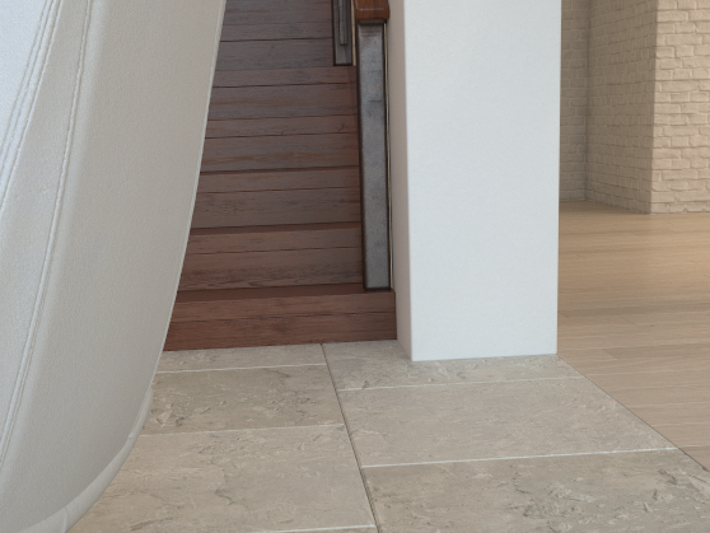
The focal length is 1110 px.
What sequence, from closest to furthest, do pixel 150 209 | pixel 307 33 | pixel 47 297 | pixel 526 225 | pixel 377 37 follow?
pixel 47 297, pixel 150 209, pixel 526 225, pixel 377 37, pixel 307 33

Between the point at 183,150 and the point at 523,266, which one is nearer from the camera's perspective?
the point at 183,150

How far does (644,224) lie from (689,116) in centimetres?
103

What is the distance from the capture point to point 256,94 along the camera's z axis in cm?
454

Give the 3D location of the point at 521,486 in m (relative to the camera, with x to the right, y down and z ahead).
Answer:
(0.33, 0.43, 2.16)

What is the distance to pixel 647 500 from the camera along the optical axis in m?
2.06

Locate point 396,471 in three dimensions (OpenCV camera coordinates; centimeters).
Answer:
(9, 43, 228)

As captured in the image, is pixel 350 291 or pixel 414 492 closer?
pixel 414 492

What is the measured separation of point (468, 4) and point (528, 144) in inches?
16.7

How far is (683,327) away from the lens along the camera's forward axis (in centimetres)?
373

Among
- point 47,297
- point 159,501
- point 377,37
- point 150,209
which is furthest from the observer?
point 377,37

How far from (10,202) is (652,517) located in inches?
54.1

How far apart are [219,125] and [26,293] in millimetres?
3294

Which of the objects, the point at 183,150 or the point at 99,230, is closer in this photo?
the point at 99,230

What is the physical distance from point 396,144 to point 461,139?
289mm

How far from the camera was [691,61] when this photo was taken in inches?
302

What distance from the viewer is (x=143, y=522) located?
2030mm

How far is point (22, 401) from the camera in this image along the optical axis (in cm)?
109

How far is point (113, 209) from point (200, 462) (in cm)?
132

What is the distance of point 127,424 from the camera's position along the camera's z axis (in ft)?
4.76

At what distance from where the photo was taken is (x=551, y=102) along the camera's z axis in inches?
130

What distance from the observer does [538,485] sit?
217cm

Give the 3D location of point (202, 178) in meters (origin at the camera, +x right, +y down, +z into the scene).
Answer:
(-0.55, -0.31, 4.07)
